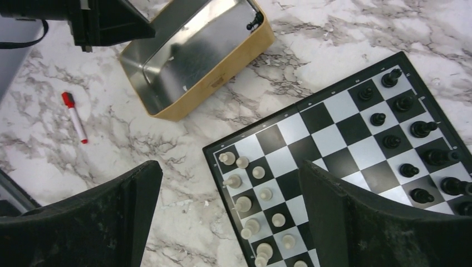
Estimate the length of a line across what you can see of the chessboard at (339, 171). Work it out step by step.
True size ≈ 28.2 cm
Opposite edges: (229, 216), (452, 126)
Size in the image = √((452 − 229)² + (216 − 126)²) = 240 px
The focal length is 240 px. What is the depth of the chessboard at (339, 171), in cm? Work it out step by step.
Depth = focal length × true size / size in the image = 240 × 28.2 / 240 = 28.2 cm
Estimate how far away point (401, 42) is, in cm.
30.5
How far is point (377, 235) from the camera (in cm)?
6.5
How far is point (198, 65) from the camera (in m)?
0.35
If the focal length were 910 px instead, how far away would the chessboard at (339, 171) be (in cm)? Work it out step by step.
Depth = focal length × true size / size in the image = 910 × 28.2 / 240 = 106.9 cm
